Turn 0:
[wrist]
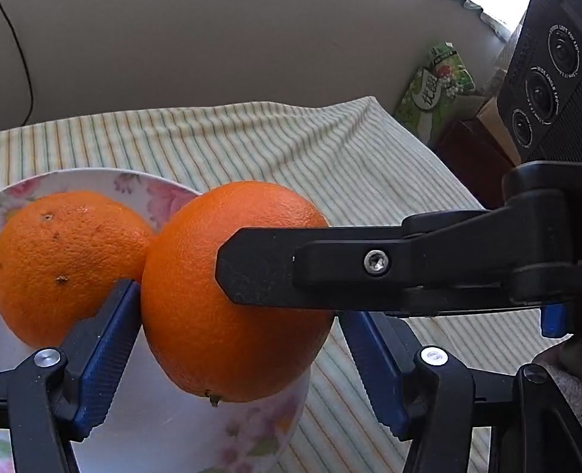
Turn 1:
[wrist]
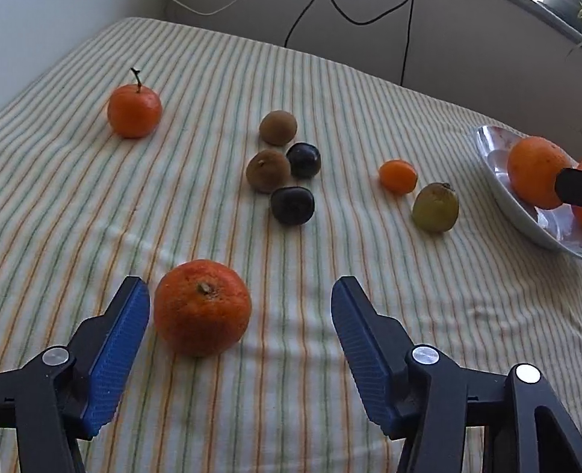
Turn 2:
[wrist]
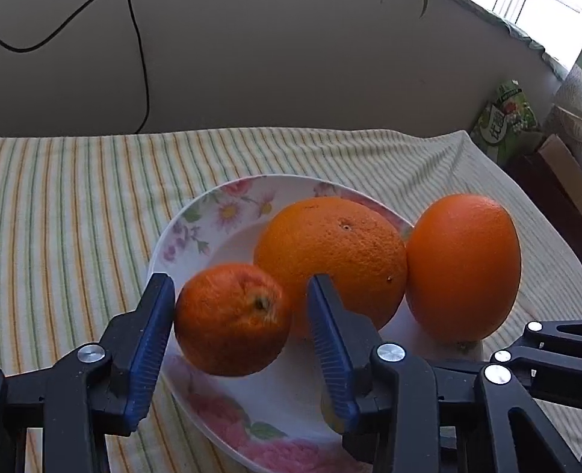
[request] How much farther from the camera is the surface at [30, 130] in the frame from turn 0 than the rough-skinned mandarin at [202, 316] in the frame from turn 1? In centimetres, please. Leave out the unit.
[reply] 8.4
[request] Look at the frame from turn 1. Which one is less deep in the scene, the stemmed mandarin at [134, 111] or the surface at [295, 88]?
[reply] stemmed mandarin at [134, 111]
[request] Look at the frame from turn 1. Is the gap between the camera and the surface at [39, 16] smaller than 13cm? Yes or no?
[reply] No.
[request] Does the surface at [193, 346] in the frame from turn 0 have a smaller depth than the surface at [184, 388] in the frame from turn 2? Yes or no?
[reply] Yes.
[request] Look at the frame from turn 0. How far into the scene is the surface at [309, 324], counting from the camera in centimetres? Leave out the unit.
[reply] 10.3
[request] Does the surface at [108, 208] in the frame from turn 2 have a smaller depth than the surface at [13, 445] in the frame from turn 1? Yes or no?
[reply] No.
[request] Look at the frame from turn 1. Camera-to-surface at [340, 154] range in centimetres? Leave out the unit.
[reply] 27.2
